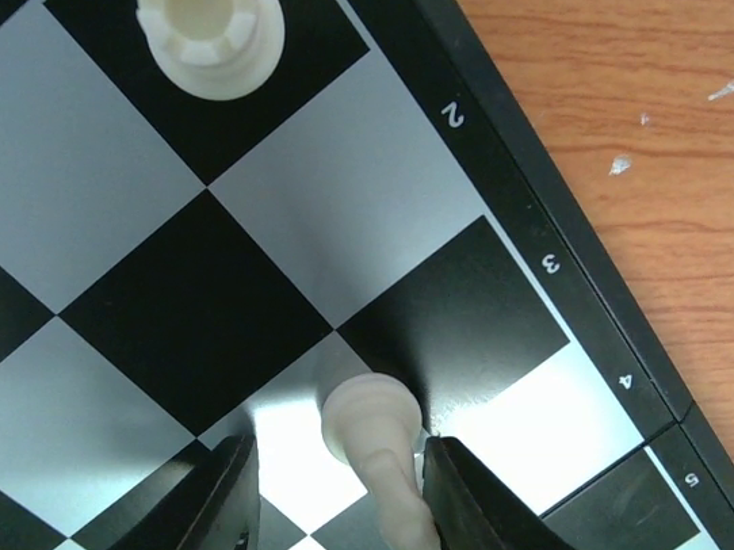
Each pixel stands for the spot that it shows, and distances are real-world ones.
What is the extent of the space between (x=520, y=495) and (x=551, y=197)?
2.44 inches

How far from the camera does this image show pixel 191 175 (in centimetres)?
7.8

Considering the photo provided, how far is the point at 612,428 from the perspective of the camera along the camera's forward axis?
109 mm

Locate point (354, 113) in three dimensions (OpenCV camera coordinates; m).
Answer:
(-0.002, -0.024, 0.079)

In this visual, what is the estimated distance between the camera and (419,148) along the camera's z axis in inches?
3.27

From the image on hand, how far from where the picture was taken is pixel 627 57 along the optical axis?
101 mm

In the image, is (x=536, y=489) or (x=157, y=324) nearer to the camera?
(x=157, y=324)

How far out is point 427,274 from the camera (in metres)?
0.090

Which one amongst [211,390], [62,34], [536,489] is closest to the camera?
[62,34]

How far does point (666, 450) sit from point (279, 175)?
0.323ft

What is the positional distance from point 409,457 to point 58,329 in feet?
0.193

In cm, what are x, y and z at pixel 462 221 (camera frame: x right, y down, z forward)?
(1.6, -0.9, 8.8)

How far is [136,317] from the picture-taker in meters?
0.083

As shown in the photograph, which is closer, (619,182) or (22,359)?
(22,359)

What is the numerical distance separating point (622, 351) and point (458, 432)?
0.115ft

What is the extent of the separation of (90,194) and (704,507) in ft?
0.462

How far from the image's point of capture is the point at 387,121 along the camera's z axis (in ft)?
0.265

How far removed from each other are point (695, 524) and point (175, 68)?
142 millimetres

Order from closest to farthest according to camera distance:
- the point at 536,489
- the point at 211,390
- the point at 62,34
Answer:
the point at 62,34 → the point at 211,390 → the point at 536,489

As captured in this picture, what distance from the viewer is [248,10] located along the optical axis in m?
0.049

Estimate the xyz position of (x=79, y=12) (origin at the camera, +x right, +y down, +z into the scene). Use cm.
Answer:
(-3.8, -3.5, 6.8)

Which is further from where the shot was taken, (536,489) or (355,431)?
(536,489)

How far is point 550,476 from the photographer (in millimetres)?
110
